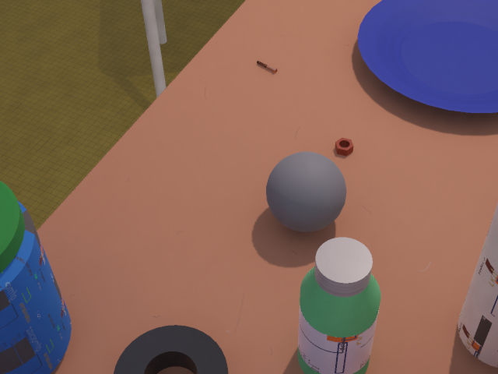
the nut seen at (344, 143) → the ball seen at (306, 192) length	4.3 inches.
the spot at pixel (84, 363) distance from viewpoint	18.2 inches.
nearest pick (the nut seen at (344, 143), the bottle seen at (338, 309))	The bottle.
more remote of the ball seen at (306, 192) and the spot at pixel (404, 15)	The spot at pixel (404, 15).
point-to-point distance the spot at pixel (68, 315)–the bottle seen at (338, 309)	7.2 inches.
